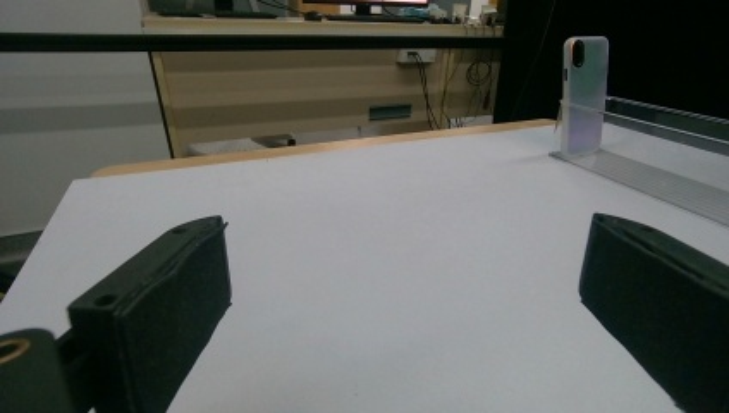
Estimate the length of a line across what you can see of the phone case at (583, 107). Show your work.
True size ≈ 14.4 cm
Endpoints: (582, 154), (586, 37)
Apparent size = √((586 - 582)² + (154 - 37)²) = 117 px
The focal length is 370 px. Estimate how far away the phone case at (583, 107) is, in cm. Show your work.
Distance = focal length · true size / apparent size = 370 · 14.4 / 117 = 45.5 cm
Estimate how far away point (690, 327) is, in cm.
6.8
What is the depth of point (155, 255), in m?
0.07
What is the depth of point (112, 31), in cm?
112.7
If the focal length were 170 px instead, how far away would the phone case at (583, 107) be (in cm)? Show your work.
Distance = focal length · true size / apparent size = 170 · 14.4 / 117 = 20.9 cm
